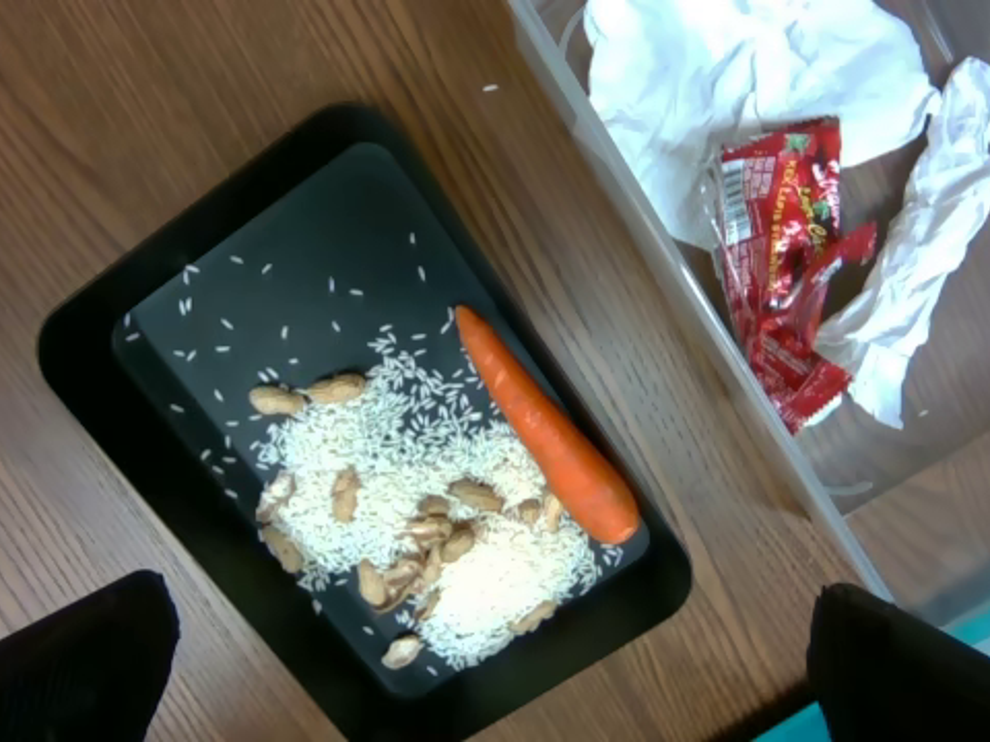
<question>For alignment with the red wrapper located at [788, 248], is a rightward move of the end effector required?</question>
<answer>Yes.</answer>
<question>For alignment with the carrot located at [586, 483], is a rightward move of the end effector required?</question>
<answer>Yes.</answer>
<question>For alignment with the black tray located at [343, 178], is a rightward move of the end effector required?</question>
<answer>No.</answer>
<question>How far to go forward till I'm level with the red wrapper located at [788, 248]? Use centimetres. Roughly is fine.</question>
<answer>22cm along the approach axis.</answer>
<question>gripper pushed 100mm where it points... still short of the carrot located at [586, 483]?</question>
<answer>Yes.</answer>
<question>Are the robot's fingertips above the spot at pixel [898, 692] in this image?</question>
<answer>Yes.</answer>
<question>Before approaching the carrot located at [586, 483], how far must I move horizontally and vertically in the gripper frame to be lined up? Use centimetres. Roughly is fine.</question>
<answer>Move the gripper 4cm right and 11cm down.</answer>
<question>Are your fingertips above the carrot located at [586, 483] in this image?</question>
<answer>No.</answer>
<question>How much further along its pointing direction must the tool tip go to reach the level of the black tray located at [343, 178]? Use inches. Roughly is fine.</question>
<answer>Something like 10in.</answer>
